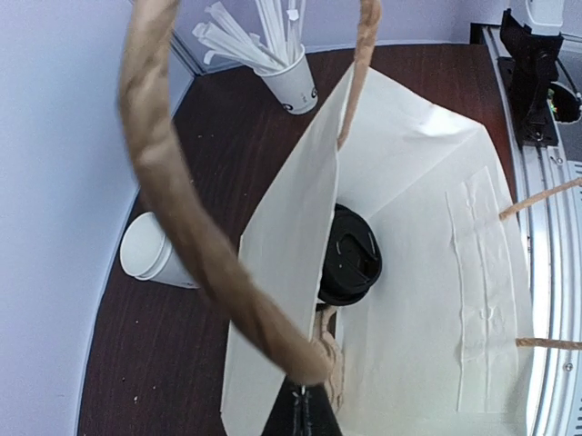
> The point at <132, 185> or the point at <479, 45>, which one's closer?
A: the point at <132, 185> B: the point at <479, 45>
B
> Tell me how far into the scene the point at <200, 341> sits, measured from the camera.
A: 16 inches B: 11 inches C: 7 inches
A
> Which is further off, the point at <496, 115> or the point at <104, 148>?
A: the point at <104, 148> B: the point at <496, 115>
A
> Distance, the point at <132, 312> to the point at <496, 115>?
A: 17 inches B: 28 inches
B
> The point at <132, 312> is less than 40 inches from camera, true?
A: Yes B: No
A
> What is the distance between the camera and the point at <67, 63>?
A: 17 inches B: 9 inches
A
